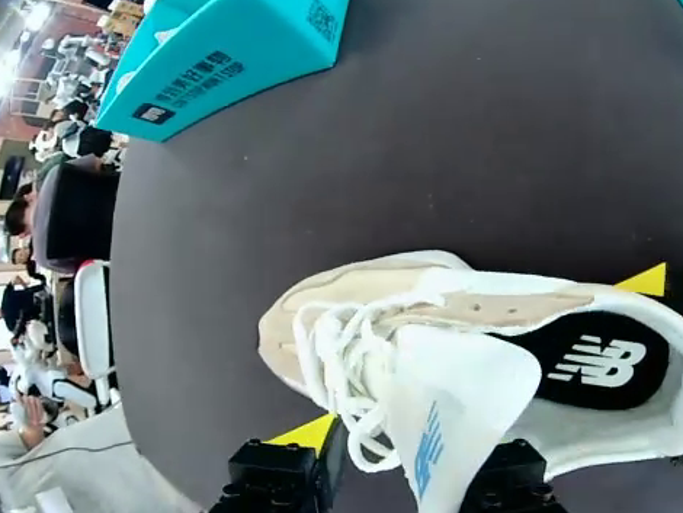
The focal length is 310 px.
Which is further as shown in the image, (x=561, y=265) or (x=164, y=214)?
(x=164, y=214)

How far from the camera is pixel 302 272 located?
26.9cm

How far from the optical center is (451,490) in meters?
0.058

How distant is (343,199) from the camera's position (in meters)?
0.252

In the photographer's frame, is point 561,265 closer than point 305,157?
Yes

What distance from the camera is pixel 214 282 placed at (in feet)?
1.094

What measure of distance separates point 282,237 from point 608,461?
0.959 feet

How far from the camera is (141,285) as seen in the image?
450mm

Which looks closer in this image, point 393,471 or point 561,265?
point 561,265

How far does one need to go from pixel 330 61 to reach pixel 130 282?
19.69 inches

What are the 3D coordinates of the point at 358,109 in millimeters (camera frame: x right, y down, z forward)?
(11, -131, 252)

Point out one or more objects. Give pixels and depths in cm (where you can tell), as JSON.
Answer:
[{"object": "laces", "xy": [340, 358]}, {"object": "tongue", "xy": [457, 409]}, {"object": "dark insole", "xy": [602, 362], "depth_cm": 11.7}]

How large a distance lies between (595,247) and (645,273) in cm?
4.6

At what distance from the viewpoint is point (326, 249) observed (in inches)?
10.13

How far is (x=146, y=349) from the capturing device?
0.442 metres

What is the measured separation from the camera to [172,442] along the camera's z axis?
1.347 ft

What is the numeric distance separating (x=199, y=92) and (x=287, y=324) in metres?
0.306

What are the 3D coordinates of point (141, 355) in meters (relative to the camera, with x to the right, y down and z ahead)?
(-0.373, 0.160, 0.455)
